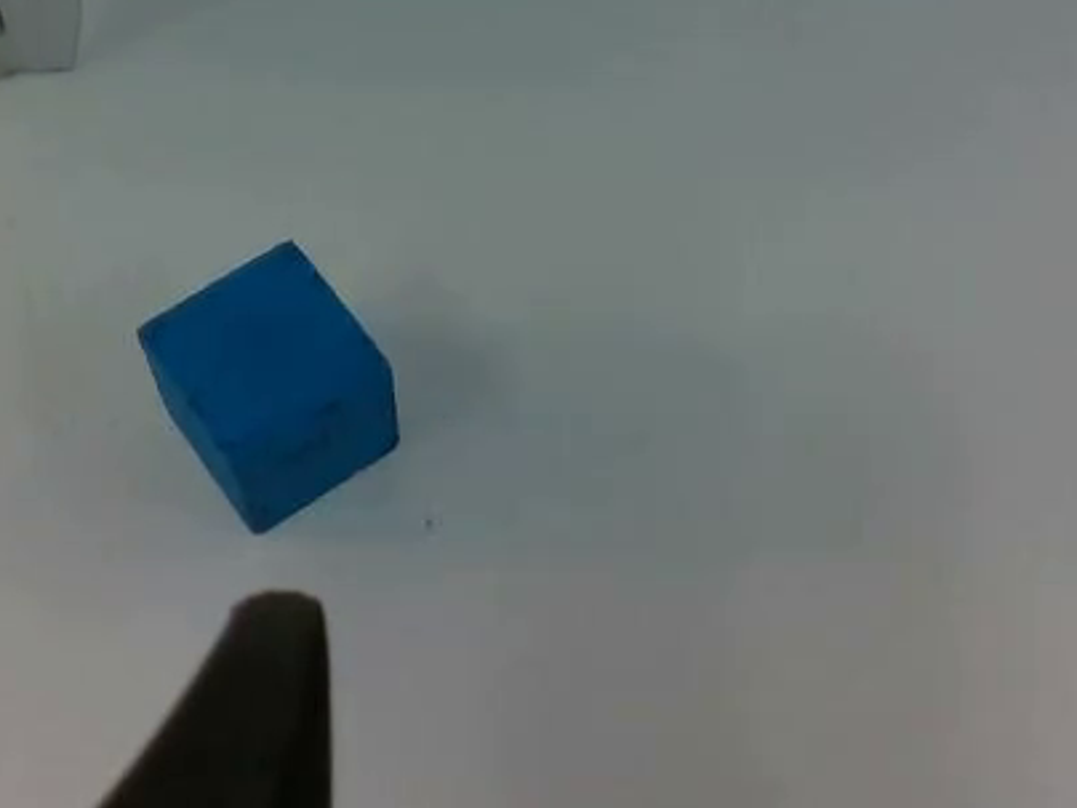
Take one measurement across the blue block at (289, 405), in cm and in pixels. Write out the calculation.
Physical size ≈ 6.6 cm
Edges: (211, 283), (339, 483)
Apparent size = √((339 - 211)² + (483 - 283)²) = 237 px
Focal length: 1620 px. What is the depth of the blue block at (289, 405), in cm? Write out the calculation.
Depth = focal length × physical size / apparent size = 1620 × 6.6 / 237 = 45.1 cm
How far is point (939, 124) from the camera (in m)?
0.507
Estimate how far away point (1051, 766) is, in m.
0.402
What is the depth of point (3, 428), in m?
0.471
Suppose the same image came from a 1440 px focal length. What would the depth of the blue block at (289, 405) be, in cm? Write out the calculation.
Depth = focal length × physical size / apparent size = 1440 × 6.6 / 237 = 40.1 cm
